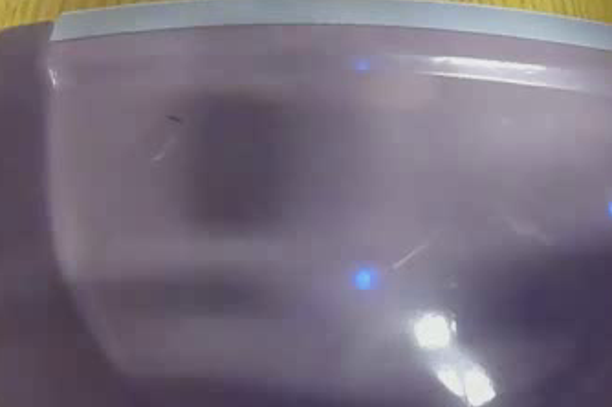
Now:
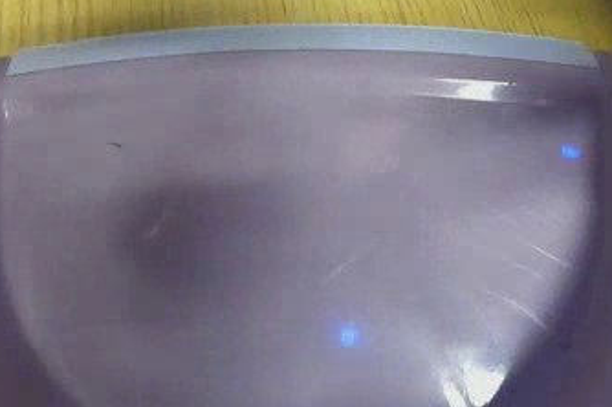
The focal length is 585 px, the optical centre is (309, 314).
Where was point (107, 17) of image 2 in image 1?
out of view
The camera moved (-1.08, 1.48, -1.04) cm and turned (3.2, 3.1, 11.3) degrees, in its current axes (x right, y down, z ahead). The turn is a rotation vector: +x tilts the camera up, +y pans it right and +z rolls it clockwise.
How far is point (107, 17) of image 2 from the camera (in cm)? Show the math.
Match in image 1: out of view, so can't triangulate
Estimated depth ≈ 18.3 cm
